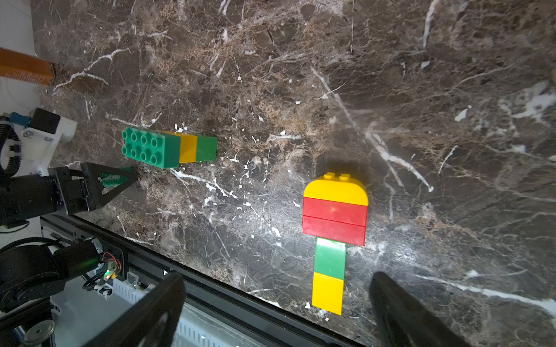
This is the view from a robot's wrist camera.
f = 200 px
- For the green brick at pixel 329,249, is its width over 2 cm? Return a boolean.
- True
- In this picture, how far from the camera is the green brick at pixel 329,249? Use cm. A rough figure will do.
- Its depth is about 21 cm.
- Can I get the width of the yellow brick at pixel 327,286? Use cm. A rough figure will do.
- That'd be about 3 cm.
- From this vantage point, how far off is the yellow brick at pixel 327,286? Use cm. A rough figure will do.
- Around 21 cm.
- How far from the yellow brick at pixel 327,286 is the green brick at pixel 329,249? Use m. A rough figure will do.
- It comes to 0.04 m.
